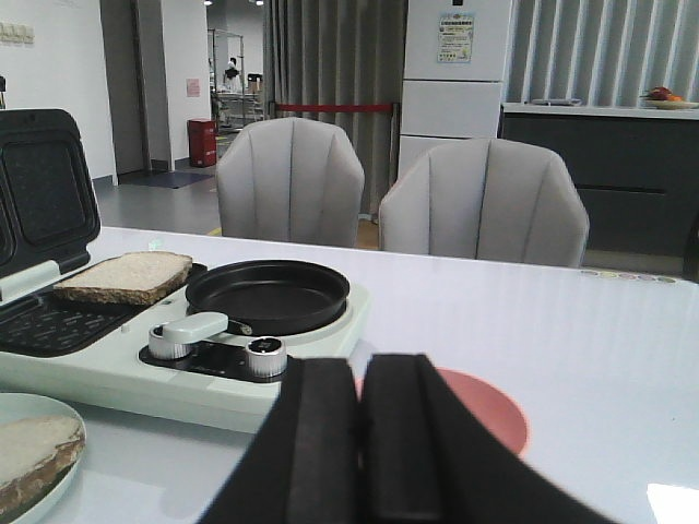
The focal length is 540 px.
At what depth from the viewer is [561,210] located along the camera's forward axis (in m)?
1.203

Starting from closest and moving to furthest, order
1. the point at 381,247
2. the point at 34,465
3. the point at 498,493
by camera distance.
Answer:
the point at 498,493
the point at 34,465
the point at 381,247

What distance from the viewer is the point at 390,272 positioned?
2.737 ft

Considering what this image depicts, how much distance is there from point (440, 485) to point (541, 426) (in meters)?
0.434

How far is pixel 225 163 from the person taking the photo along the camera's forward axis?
1737 millimetres

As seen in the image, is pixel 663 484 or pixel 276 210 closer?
pixel 663 484

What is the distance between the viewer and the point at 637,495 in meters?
0.388

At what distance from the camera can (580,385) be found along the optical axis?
20.91 inches

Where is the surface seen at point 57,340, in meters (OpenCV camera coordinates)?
(-0.255, 0.080, 0.479)

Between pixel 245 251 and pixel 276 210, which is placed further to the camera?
pixel 276 210

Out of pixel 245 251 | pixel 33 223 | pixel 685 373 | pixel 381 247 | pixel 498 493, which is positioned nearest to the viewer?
pixel 498 493

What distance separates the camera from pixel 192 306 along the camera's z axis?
51.3cm

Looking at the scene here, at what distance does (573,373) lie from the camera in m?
0.552

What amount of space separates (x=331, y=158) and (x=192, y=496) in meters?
1.494

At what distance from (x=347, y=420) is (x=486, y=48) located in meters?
3.217

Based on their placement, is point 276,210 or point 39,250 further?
point 276,210

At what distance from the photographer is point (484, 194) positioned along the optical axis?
52.87 inches

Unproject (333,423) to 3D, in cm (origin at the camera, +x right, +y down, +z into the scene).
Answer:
(-0.2, 2.9, 9.1)

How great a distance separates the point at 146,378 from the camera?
41.2 centimetres

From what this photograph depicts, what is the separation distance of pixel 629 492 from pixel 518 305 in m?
0.349

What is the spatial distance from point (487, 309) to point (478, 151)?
746mm

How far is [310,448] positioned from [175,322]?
1.156 feet

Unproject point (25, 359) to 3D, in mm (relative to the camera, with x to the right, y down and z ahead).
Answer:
(-259, 89, 437)
